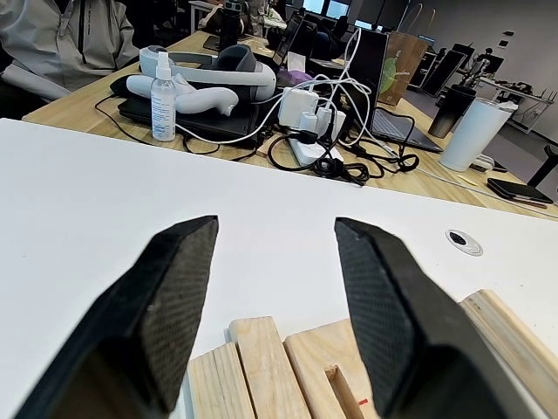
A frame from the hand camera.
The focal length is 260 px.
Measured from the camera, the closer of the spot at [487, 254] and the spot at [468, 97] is the spot at [487, 254].
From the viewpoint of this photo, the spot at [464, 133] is 0.668 meters away.
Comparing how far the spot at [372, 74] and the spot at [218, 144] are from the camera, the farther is the spot at [372, 74].
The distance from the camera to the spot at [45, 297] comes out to 0.219 meters.
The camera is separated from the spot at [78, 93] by 0.556 meters.
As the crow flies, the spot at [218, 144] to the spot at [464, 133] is 0.610 meters.
